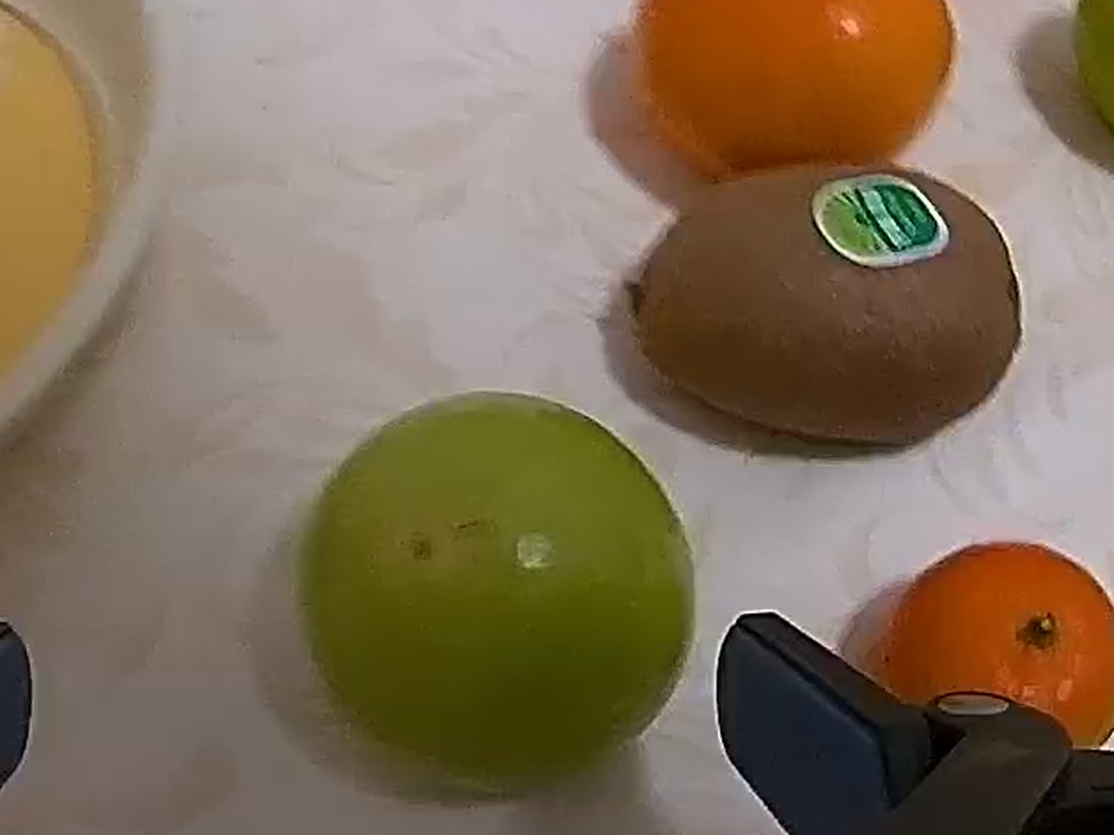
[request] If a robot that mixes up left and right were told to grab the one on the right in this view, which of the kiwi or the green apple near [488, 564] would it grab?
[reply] the green apple
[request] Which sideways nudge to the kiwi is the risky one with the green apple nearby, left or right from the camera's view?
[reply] left
